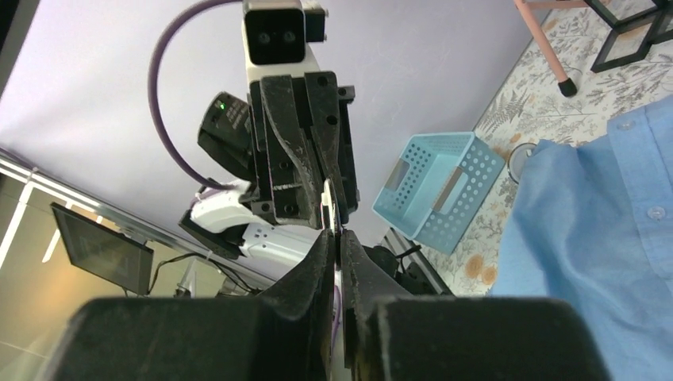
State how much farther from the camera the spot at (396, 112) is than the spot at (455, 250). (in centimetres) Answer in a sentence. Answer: How much farther the spot at (396, 112) is than the spot at (455, 250) from the camera: 22.4 cm.
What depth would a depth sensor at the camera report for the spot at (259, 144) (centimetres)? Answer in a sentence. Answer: The image puts the spot at (259, 144) at a depth of 24.0 cm.
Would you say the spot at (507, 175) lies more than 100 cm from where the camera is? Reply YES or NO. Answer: NO
